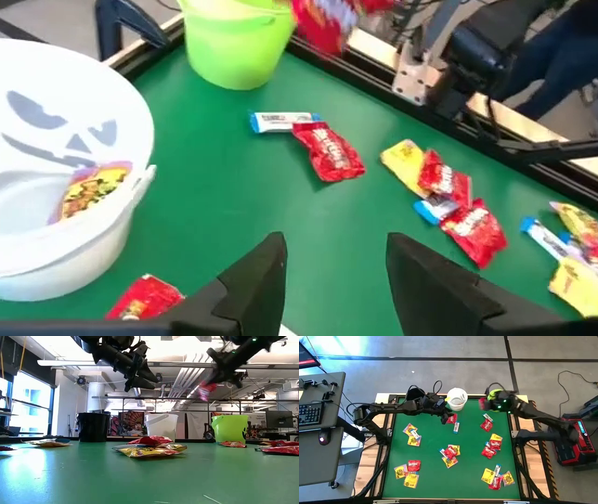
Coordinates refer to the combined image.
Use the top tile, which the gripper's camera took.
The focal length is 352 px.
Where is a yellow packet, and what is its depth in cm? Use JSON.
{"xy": [92, 193], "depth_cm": 26.1}
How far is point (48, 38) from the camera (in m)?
1.578
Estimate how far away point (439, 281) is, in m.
0.074
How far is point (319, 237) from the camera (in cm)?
35.1
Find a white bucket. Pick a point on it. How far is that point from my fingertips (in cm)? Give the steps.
Where the fingertips would meet: at (341, 250), depth: about 11.0 cm
White bucket: at (35, 166), depth: about 28.2 cm
Forward = object depth - fingertip depth = 28.2 - 11.0 = 17.2 cm
Right of the fingertips: about -23.3 cm
Down from the fingertips: about -3.8 cm
Straight-line distance = sqrt(forward^2 + right^2 + down^2) = sqrt(17.2^2 + (-23.3)^2 + (-3.8)^2) = 29.2 cm
